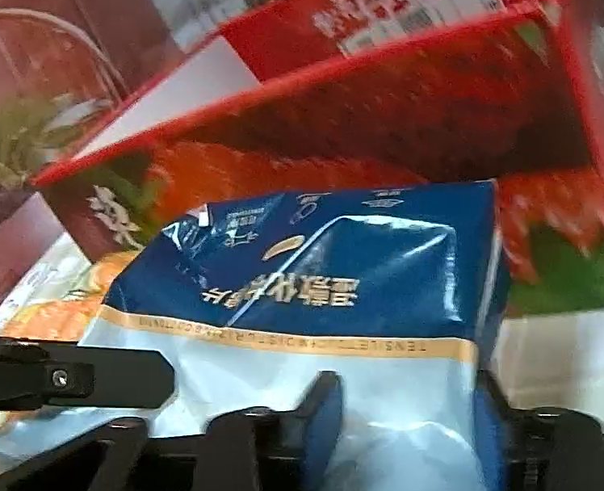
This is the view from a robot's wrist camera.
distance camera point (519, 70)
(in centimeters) 17.4 cm.
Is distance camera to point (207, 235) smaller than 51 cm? Yes.
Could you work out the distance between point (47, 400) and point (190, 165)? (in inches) 5.5 in.
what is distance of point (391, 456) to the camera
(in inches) 5.2 in.
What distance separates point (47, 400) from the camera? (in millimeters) 154 mm.
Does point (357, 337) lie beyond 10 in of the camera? No.
